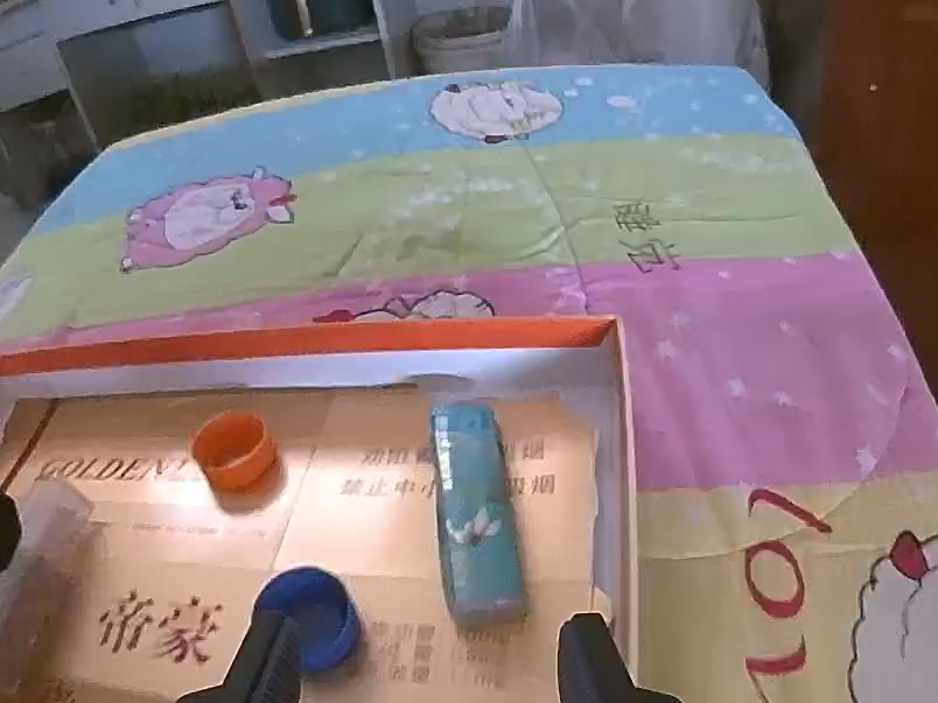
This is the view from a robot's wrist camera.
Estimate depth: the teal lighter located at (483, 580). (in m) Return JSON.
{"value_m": 0.201}
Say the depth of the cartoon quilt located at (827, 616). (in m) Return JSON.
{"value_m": 0.190}
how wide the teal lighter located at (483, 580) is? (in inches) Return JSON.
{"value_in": 0.9}
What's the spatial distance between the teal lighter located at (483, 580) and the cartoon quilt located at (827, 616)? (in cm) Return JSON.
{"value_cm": 10.6}
